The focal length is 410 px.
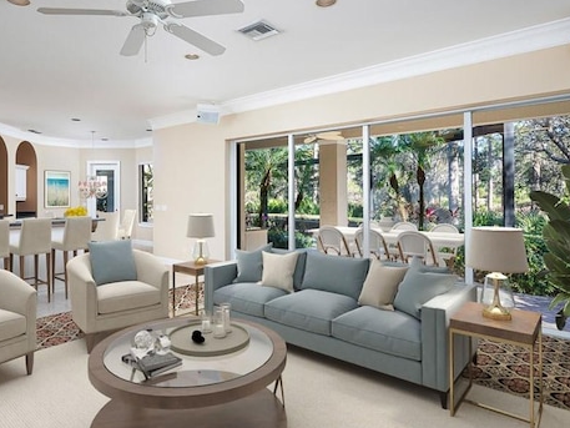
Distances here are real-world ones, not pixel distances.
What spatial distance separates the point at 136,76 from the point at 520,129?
15.1 feet

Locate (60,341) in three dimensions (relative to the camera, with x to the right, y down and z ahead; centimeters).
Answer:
(-225, 128, 392)

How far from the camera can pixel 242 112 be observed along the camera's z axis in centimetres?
659

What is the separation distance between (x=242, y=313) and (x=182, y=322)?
3.50 feet

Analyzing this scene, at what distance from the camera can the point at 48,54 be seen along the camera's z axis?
4.20 metres

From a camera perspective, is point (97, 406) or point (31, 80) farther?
point (31, 80)

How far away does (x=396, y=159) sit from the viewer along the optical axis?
5378 mm

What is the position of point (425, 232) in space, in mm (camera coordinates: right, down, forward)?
(1705, 221, 5191)

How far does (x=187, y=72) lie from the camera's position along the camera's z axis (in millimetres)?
5040

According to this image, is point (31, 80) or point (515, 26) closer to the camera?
point (515, 26)

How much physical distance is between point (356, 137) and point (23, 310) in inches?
173

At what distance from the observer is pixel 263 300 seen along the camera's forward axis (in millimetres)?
3977

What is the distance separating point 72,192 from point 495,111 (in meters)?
10.6

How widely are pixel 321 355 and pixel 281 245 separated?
2.90 metres

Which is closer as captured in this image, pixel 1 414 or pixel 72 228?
pixel 1 414

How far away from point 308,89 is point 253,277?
2822mm

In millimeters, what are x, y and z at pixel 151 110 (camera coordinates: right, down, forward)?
(-2464, -1909, 7199)

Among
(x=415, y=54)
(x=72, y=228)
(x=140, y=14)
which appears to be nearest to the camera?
(x=140, y=14)

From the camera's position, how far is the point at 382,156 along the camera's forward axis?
215 inches

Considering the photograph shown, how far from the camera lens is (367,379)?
3.39m

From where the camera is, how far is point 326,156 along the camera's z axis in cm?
604

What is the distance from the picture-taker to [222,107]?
6707 mm

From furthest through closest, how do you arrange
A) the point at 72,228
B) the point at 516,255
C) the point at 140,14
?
the point at 72,228
the point at 516,255
the point at 140,14
